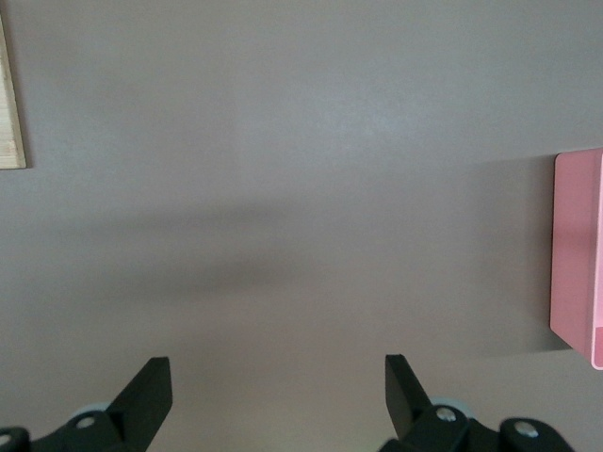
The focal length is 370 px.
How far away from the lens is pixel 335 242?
1.923 ft

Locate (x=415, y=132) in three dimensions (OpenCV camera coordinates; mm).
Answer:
(170, -146, 557)

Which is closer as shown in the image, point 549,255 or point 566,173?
point 566,173

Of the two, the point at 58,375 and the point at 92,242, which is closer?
the point at 92,242

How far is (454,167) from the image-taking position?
1.863 feet

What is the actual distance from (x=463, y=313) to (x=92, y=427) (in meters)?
0.614

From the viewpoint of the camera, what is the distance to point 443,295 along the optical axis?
1.988ft

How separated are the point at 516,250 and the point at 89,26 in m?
0.741

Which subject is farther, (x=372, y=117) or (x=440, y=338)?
(x=440, y=338)

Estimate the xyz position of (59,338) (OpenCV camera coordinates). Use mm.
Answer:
(-409, 187, 606)

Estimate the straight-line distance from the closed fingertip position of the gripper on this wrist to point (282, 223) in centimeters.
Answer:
42.1

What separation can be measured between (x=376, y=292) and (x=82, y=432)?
0.538 meters

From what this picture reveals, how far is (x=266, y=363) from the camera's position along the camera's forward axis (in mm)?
622

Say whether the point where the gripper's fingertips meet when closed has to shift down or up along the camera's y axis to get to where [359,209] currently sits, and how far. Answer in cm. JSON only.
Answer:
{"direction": "up", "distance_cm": 8.8}

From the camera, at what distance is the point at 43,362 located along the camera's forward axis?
0.613 meters

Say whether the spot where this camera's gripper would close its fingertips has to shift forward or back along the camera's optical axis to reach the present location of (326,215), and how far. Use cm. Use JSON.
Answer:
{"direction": "forward", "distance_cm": 41.4}

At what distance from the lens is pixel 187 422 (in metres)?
0.639

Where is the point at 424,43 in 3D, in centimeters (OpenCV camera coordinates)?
(17.8, -27.1, 53.4)

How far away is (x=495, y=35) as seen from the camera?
21.01 inches

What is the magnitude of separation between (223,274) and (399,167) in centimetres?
32.8

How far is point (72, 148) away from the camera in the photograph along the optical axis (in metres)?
0.552

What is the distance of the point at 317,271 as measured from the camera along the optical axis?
594 millimetres

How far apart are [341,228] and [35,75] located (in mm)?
511

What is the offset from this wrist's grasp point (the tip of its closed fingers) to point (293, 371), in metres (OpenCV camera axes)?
(-0.007, 0.188, 0.462)

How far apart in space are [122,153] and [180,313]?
10.60 inches
